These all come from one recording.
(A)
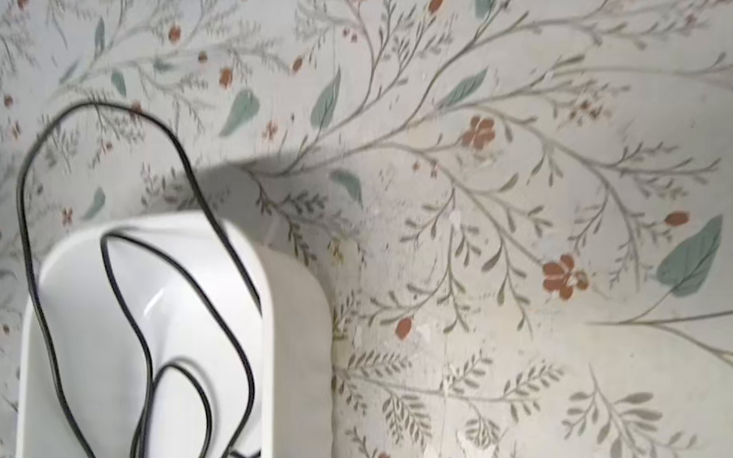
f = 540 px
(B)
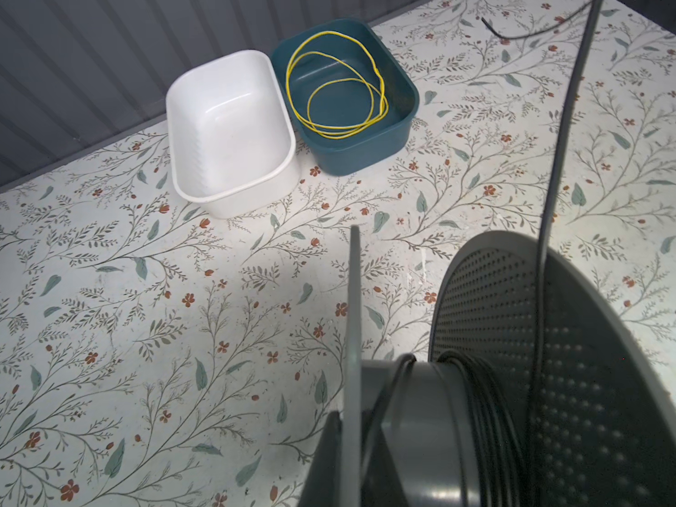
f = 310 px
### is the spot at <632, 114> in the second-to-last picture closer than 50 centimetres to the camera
Yes

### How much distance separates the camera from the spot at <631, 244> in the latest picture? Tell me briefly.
Approximately 34.3 centimetres.

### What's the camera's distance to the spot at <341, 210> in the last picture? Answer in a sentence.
The spot at <341, 210> in the last picture sits about 42.1 centimetres away.

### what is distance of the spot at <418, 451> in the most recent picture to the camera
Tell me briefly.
Maybe 10.2 centimetres.

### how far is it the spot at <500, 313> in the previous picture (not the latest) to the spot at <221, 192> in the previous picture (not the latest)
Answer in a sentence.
It comes to 18.2 centimetres.

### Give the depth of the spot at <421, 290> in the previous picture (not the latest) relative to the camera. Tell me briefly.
26.1 centimetres from the camera.

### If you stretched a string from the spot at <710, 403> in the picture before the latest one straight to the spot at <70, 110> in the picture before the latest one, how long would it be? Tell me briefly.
About 42.2 centimetres, straight-line.

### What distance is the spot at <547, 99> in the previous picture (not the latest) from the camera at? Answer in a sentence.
I'd say 24.5 centimetres.

